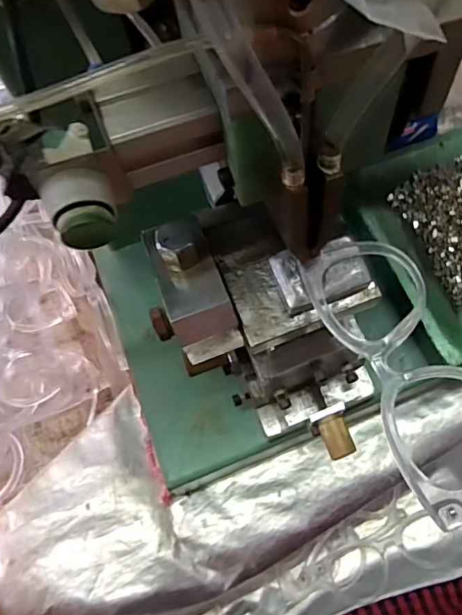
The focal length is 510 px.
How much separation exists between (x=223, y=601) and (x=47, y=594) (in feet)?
0.66

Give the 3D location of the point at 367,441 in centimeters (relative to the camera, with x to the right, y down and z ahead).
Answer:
(11.8, 11.3, 41.5)

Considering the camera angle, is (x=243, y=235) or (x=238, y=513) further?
(x=238, y=513)

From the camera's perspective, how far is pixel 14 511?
40.4 cm

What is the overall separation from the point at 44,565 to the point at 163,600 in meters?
0.09

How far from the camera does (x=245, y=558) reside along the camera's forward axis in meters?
0.40

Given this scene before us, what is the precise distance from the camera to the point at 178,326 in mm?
258

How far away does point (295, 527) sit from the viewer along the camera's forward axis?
1.311ft

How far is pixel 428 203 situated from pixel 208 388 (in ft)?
0.82

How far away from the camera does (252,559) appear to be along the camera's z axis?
1.313ft

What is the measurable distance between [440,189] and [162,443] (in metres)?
0.32

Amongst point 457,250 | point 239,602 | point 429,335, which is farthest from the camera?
point 239,602

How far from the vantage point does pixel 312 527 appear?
401 millimetres

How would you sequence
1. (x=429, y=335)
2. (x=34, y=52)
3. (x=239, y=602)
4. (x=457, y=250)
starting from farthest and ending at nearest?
(x=239, y=602) > (x=457, y=250) > (x=429, y=335) > (x=34, y=52)

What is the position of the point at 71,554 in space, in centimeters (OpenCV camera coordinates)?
(-11.5, 18.4, 39.4)

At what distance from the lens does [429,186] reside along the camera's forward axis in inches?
17.41

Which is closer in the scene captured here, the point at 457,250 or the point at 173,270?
the point at 173,270

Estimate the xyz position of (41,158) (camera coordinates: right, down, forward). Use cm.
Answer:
(-6.4, -5.2, 18.8)

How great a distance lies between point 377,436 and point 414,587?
168mm

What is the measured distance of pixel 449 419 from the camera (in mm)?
417

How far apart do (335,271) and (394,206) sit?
0.705 feet

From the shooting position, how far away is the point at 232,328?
0.864ft

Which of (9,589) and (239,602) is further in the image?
(239,602)
